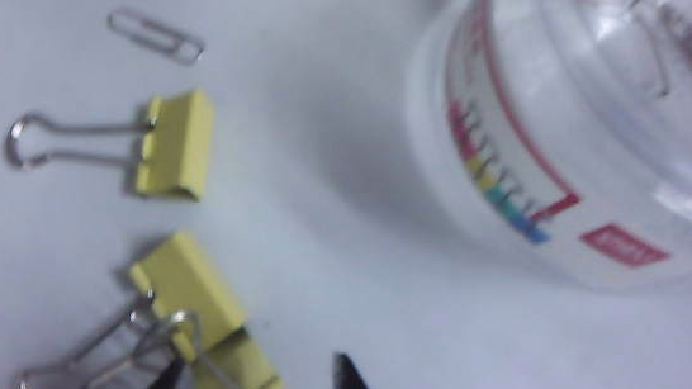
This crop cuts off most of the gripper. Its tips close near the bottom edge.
> How does the arm need to move the fingertips, in the gripper frame, to reach the yellow clips at pixel x=178, y=161 in centimeters? Answer in JSON. Count left and down and forward as positive.
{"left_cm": 2.6, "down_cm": -0.8, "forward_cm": 5.4}
